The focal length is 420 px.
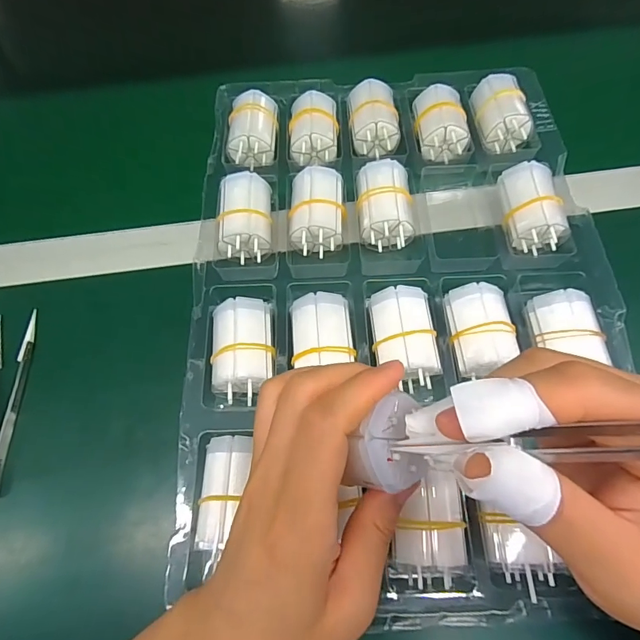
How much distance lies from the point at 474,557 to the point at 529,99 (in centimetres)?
35.4

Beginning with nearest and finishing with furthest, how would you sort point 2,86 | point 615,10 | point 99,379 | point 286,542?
point 286,542 → point 99,379 → point 2,86 → point 615,10

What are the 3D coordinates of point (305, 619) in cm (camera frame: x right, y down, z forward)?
(-0.5, 10.5, 15.2)

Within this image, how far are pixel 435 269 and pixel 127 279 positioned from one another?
0.389 meters

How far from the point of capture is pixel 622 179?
1.181ft

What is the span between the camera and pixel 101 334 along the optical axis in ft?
1.677

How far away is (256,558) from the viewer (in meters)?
0.156

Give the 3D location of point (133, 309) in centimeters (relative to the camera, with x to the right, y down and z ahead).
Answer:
(-23.9, -1.4, 54.2)

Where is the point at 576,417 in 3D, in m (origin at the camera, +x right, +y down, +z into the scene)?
(0.075, 0.029, 0.126)

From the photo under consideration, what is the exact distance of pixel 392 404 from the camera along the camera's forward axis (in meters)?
0.168

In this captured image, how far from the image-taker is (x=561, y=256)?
0.305m

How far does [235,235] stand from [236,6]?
134.1cm

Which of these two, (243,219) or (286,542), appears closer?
(286,542)

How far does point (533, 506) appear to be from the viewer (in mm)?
128

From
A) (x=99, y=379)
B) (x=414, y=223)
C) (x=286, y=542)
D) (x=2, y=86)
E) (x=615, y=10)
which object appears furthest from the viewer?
(x=615, y=10)

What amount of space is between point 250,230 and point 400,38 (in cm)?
144.1

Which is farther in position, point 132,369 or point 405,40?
point 405,40

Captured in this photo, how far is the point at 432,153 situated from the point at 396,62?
52.52 inches

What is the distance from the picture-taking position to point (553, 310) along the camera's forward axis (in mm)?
271

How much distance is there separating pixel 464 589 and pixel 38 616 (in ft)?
1.472

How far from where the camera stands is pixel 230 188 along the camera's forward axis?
310mm

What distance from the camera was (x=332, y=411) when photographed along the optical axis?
156 mm

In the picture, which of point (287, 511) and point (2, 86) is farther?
point (2, 86)
